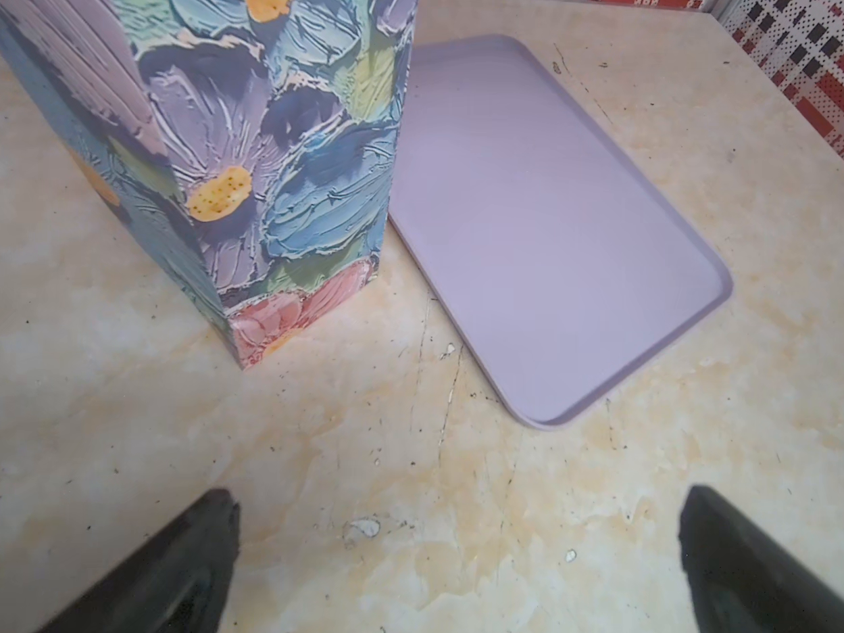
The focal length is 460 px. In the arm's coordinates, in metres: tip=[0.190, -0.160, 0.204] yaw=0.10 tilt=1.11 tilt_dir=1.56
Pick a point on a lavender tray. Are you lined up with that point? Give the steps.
Lavender tray: pixel (572, 273)
Going straight down, the gripper lands at: (377, 581)
Error right in the image ≈ 0.146 m
Error up in the image ≈ 0.206 m
Image right, in the arm's axes = (cos(yaw), sin(yaw)) = (cos(0.10), sin(0.10)) = (0.995, 0.100)
Image up, in the arm's axes = (-sin(yaw), cos(yaw)) = (-0.100, 0.995)
Move = error right * image right + error up * image up = 0.146 * (0.995, 0.100) + 0.206 * (-0.100, 0.995) = (0.125, 0.220) m
Target = tip + move = (0.190, -0.160) + (0.125, 0.220) = (0.315, 0.060) m
Distance to move = sqrt(0.125^2 + 0.220^2) = 0.253 m
Lined up (within 0.02 m)? 0.253 >= 0.02, so no
